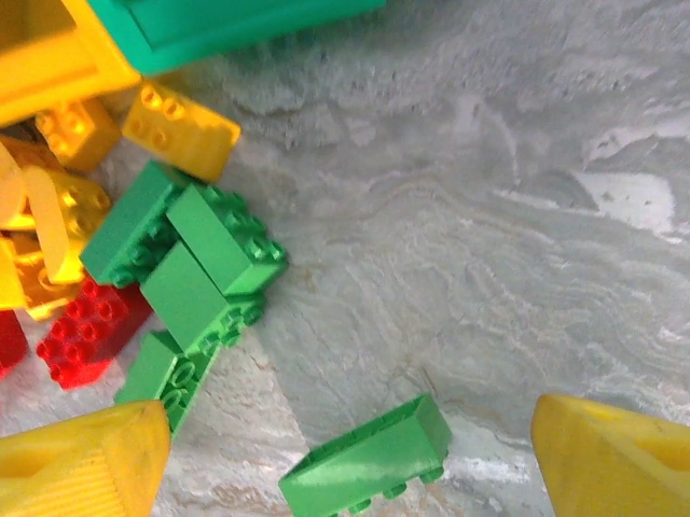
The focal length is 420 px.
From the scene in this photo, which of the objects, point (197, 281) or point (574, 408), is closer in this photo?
point (574, 408)

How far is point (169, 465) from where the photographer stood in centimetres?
22.0

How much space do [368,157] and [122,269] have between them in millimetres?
129

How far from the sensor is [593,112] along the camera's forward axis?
0.159m

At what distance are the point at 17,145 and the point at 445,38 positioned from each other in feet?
0.786

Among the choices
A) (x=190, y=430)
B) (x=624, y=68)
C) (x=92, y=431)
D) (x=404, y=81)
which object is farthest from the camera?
(x=190, y=430)

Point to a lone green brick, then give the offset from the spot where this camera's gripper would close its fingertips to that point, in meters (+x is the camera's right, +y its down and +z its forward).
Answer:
(367, 458), offset (0.006, 0.037, 0.059)

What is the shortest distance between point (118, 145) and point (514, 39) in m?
0.213

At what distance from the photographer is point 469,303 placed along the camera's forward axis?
0.172 metres

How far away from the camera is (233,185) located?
0.699 feet

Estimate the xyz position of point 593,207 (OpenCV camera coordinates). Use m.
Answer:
(0.094, -0.020, 0.158)

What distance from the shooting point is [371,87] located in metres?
0.190

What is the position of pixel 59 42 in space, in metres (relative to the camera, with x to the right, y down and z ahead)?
(-0.133, -0.101, 0.194)

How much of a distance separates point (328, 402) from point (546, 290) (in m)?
0.105

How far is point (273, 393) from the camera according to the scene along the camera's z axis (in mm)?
201

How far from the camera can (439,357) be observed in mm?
176

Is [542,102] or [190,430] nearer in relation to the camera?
[542,102]

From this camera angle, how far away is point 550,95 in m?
0.165
